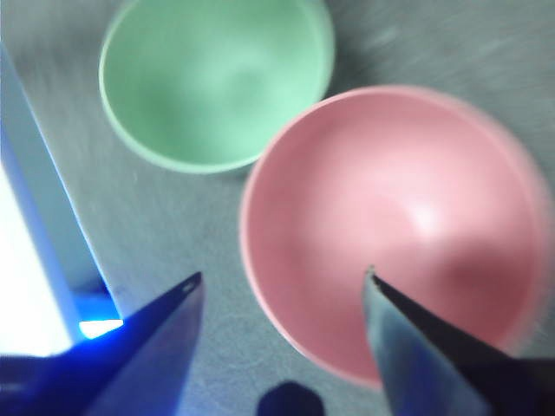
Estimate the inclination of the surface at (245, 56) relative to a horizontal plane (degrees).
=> 27 deg
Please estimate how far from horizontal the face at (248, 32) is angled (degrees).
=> 50 deg
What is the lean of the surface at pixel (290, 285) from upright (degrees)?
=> 25 deg
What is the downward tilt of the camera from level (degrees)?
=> 76 deg
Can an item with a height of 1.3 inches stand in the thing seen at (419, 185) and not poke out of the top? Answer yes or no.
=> yes
